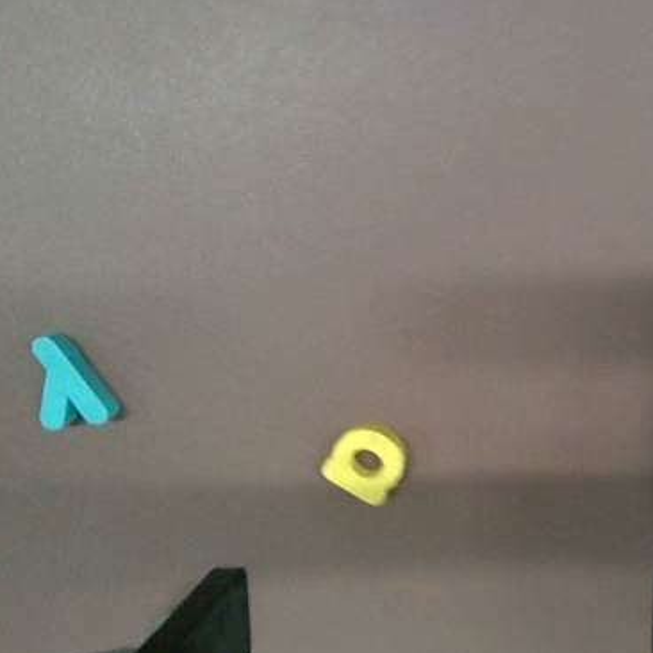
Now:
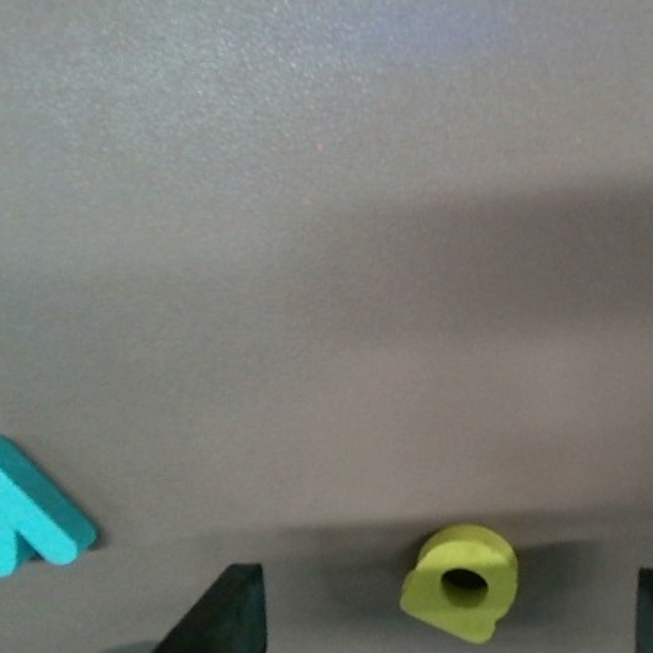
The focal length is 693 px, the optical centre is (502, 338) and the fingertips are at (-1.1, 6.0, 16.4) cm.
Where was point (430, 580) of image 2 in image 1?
[344, 455]
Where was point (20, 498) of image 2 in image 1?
[74, 376]
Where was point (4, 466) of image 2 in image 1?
[66, 353]
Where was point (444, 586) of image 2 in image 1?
[353, 460]
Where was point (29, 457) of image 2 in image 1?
[81, 350]
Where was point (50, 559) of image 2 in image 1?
[88, 420]
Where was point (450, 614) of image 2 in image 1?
[355, 481]
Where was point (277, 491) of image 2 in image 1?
[247, 387]
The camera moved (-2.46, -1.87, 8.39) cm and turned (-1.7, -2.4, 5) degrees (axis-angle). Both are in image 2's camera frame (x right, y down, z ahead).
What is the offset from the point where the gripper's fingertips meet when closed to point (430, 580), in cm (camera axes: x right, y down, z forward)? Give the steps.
Same point in image 1: (344, 455)
Lens distortion: small
Corrected for the turn = (344, 455) rotated by (1.7, 2.4, -5) degrees = (385, 445)
Shift in y = 445 - 580 = -135 px
Pixels from centre = 445 - 338 = 107 px
Depth = (focal length * move down - pixels from centre * move ahead) / shift = (693 * (-1.87) - 107 * 8.39) / (-135) = (-1295.91 - 897.73) / (-135) = -2193.64 / (-135) = 16.2 cm
Right of the camera = (x - centre x) * depth / focal length = (430 - 502) * 16.2 / 693 = -1.7 cm
Down from the camera = (y - centre y) * depth / focal length = (580 - 338) * 16.2 / 693 = 5.7 cm
Offset = (right, down, depth) - fingertips = (-1.7, 5.7, 16.2) - (-1.1, 6.0, 16.4) = (-0.6, -0.3, -0.2) cm
Is that point where the fingertips would close? yes
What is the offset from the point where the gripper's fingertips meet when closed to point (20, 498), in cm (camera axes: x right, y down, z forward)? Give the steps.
Same point in image 1: (74, 376)
Lens distortion: small
Corrected for the turn = (74, 376) rotated by (1.7, 2.4, -5) degrees = (118, 390)
Shift in y = 390 - 498 = -108 px
Pixels from centre = 390 - 338 = 52 px
Depth = (focal length * move down - pixels from centre * move ahead) / shift = (693 * (-1.87) - 52 * 8.39) / (-108) = (-1295.91 - 436.28) / (-108) = -1732.19 / (-108) = 16.0 cm
Right of the camera = (x - centre x) * depth / focal length = (20 - 502) * 16.0 / 693 = -11.1 cm
Down from the camera = (y - centre y) * depth / focal length = (498 - 338) * 16.0 / 693 = 3.7 cm
Offset = (right, down, depth) - fingertips = (-11.1, 3.7, 16.0) - (-1.1, 6.0, 16.4) = (-10.0, -2.3, -0.4) cm
Is that point where the fingertips would close? no
